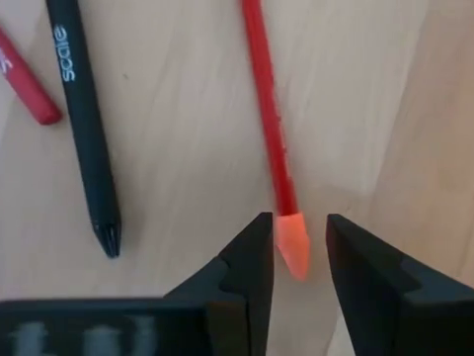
Prompt: Would nudging the red pencil at (269, 119) leftward in the camera's view give it more room from the black pen at (81, 130)?
Response: No

Prompt: Scanning the camera image from right to left, does the red crayon at (7, 59) show up later than the gripper?
Response: Yes

Prompt: If the robot grabbed the red pencil at (269, 119) when it meant to grab the red crayon at (7, 59), did it err to the right or left?
Response: Right

